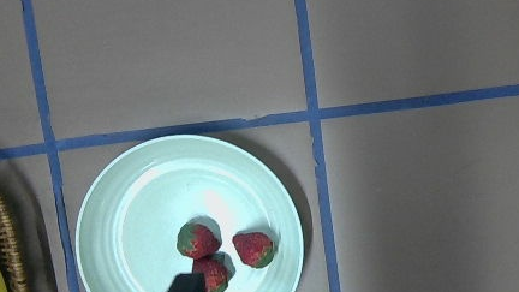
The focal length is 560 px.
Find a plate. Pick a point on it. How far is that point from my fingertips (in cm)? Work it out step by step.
Where the fingertips would meet: at (374, 289), depth ≈ 15.9 cm
Plate: at (173, 179), depth ≈ 49.5 cm
Ahead = object depth - fingertip depth = 49.5 - 15.9 = 33.6 cm
Right of the fingertips ≈ -15.3 cm
Down from the fingertips ≈ -1.5 cm
Distance = √(ahead² + right² + down²) = √(33.6² + (-15.3)² + (-1.5)²) = 36.9 cm
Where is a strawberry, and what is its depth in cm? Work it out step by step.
Location: (256, 250)
Edges: (248, 232), (264, 265)
Size in pixels = √((264 - 248)² + (265 - 232)²) = 37 px
Physical size ≈ 3.2 cm
Depth = focal length · physical size / size in pixels = 560 · 3.2 / 37 = 48.4 cm
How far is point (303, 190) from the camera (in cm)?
50.1
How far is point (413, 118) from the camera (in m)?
0.49
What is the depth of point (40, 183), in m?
0.51
